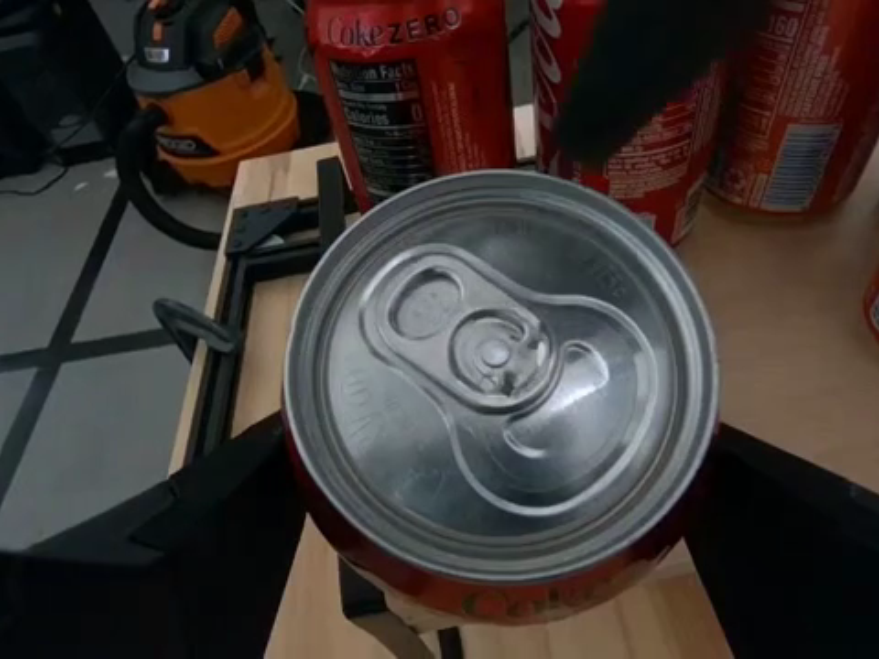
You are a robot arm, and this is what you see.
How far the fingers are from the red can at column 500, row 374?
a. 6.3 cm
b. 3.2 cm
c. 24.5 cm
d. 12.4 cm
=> b
